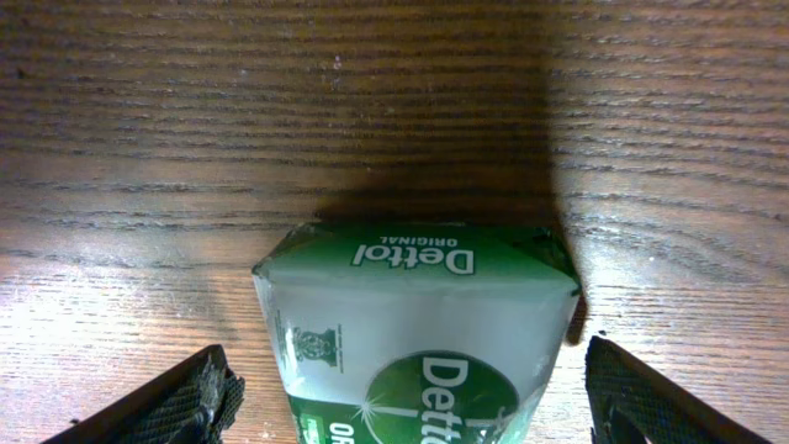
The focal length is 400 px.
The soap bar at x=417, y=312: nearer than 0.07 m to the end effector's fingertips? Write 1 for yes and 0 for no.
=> 1
